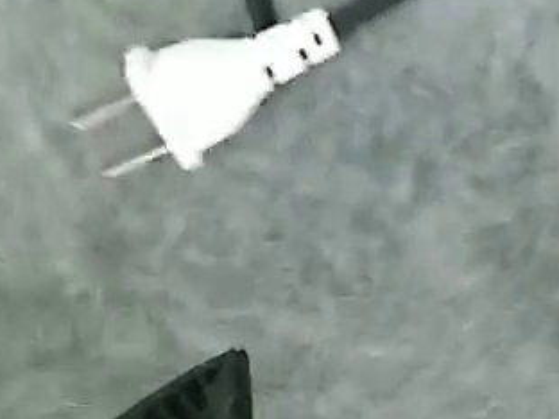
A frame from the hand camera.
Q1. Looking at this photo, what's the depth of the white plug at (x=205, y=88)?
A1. Around 15.9 centimeters.

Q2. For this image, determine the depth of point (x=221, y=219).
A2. Around 18.2 centimeters.

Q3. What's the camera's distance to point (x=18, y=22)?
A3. Around 16.8 centimeters.

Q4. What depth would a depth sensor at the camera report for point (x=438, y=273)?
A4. Around 18.6 centimeters.

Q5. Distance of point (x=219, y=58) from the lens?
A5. Around 15.8 centimeters.

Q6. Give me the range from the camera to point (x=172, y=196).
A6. Around 18.0 centimeters.

